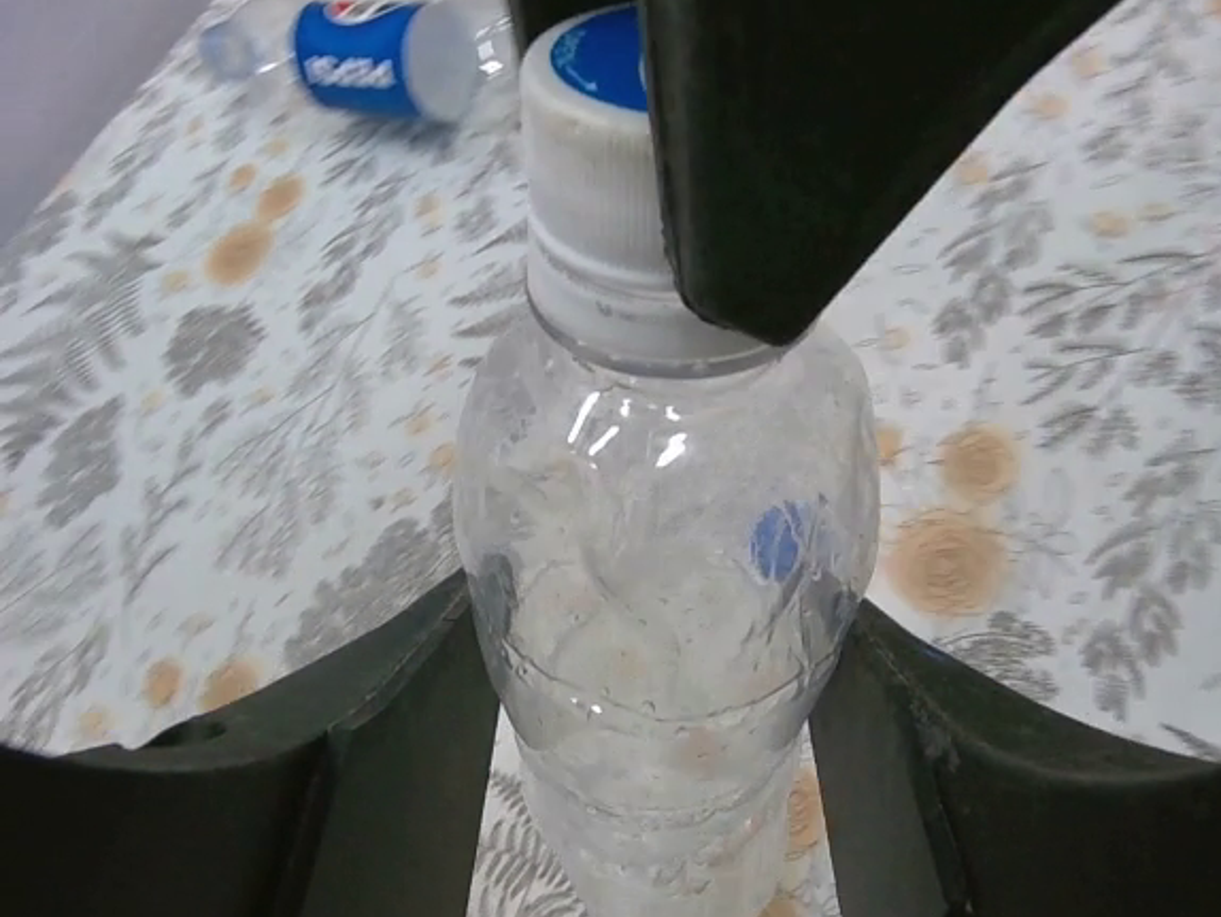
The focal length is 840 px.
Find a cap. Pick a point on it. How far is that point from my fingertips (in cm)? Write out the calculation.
Where the fingertips would meet: pixel (656, 583), depth ≈ 14.9 cm
Cap: pixel (603, 284), depth ≈ 7.5 cm
Ahead = object depth − fingertip depth = 7.5 − 14.9 = -7.4 cm
Right of the fingertips ≈ -0.4 cm
Down from the fingertips ≈ -3.6 cm
Total distance = √(ahead² + right² + down²) = √((-7.4)² + (-0.4)² + (-3.6)²) = 8.2 cm
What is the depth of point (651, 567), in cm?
9.0
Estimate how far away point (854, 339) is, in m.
0.353
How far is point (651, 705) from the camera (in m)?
0.102
